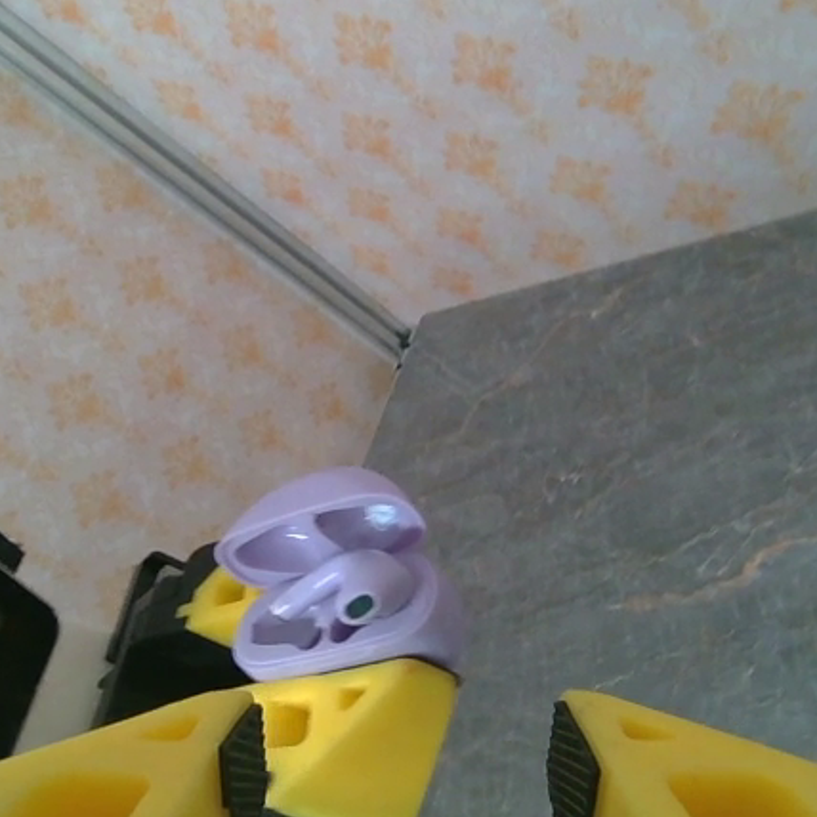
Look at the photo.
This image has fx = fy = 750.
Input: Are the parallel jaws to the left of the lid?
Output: no
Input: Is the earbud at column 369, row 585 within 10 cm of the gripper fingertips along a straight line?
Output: yes
